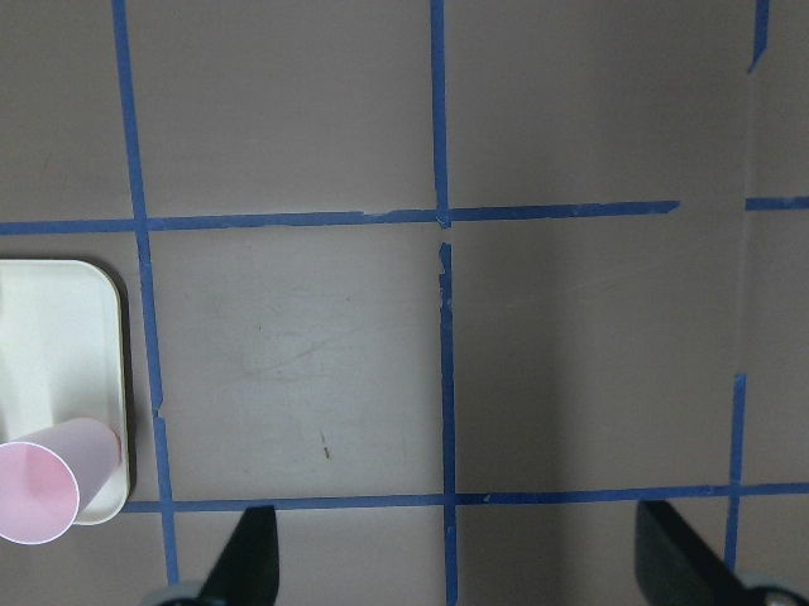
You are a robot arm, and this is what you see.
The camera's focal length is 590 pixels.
Determine how far the end effector tips are from the cup at pixel (38, 508). Use centimetres. Tell me briefly.
42.7 cm.

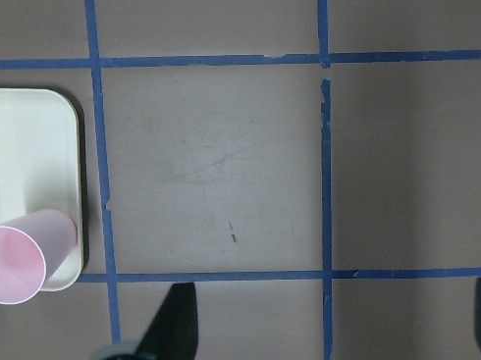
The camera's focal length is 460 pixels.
Determine how far the end effector tips are from the cup at pixel (24, 249). Use centimetres. Tell me briefly.
44.4 cm.

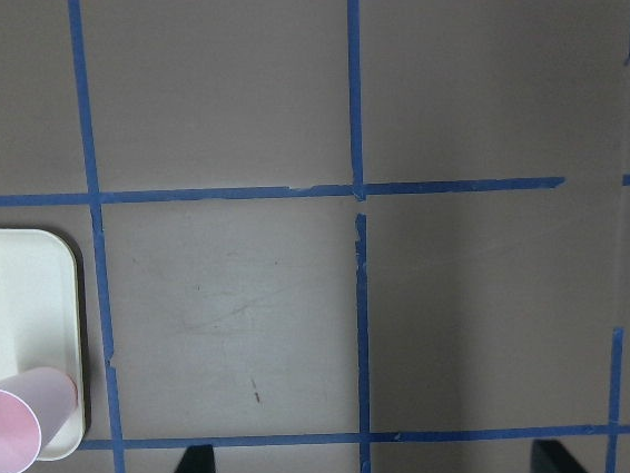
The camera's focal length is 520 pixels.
Determine how far the end effector tips are from the cup at pixel (5, 413). Use centimetres. Tell me briefly.
43.8 cm.

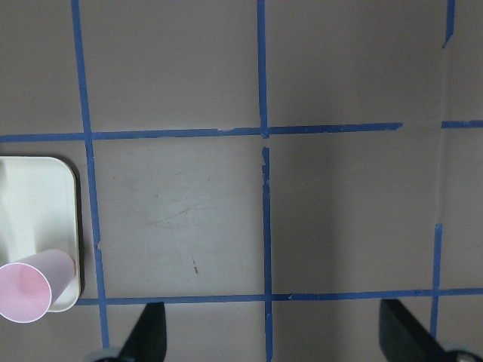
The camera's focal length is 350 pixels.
Determine how far the end effector tips are from the cup at pixel (34, 280). Use centimetres. Tell me briefly.
44.4 cm.

